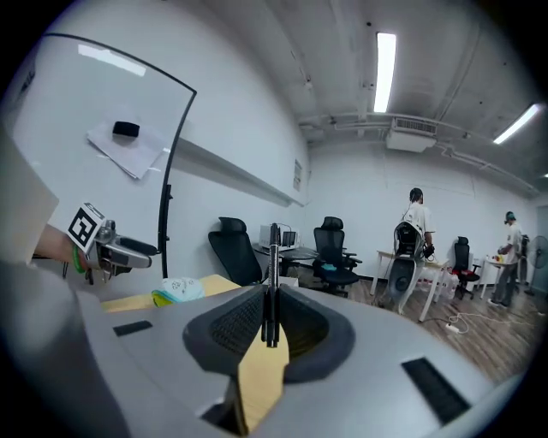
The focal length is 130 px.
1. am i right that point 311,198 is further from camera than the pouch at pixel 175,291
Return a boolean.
True
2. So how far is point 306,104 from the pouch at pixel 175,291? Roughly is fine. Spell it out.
Two hundred eighty-seven centimetres
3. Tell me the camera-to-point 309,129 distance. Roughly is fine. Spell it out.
Two hundred thirty-seven centimetres
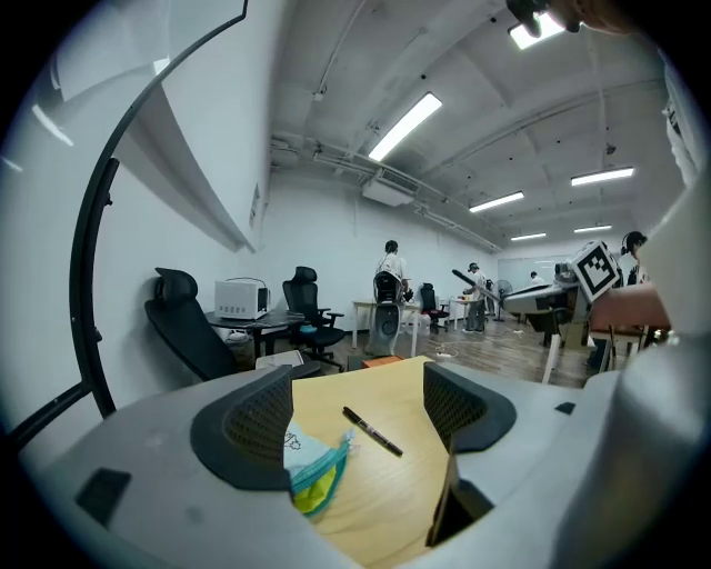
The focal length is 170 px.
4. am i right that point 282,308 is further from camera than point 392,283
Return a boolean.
True
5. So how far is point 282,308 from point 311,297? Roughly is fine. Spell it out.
One hundred one centimetres
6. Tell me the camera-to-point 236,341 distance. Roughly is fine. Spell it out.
One hundred forty-three centimetres
